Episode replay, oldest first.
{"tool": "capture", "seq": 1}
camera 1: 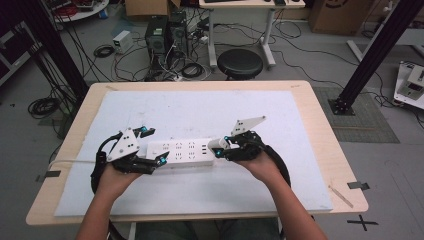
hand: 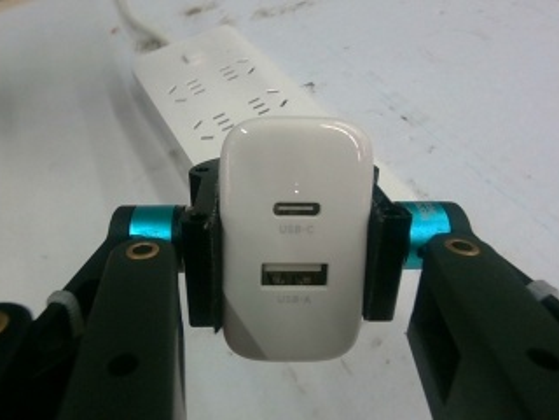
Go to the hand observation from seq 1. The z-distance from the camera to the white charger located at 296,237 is 8.8 centimeters.
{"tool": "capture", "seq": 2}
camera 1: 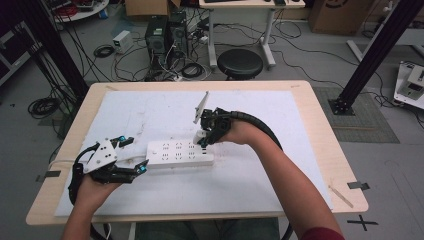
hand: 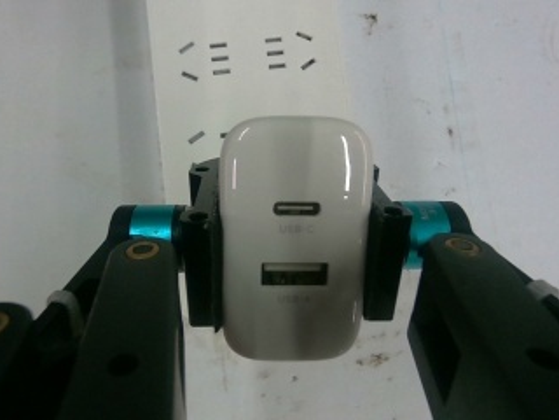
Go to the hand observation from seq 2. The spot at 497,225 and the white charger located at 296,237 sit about 15.9 centimeters from each other.
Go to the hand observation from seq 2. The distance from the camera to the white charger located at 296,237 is 8.9 centimeters.
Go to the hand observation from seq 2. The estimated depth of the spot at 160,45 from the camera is 16.7 centimeters.
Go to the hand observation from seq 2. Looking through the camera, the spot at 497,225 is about 20.6 centimeters away.
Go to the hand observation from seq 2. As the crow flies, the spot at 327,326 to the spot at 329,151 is 4.2 centimeters.
